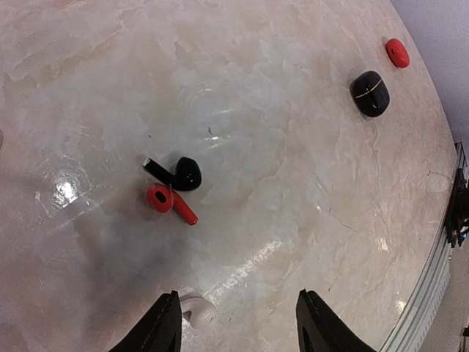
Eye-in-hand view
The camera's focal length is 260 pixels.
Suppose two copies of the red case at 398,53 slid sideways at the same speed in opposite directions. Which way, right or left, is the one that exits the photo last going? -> left
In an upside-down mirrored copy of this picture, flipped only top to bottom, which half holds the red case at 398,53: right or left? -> right
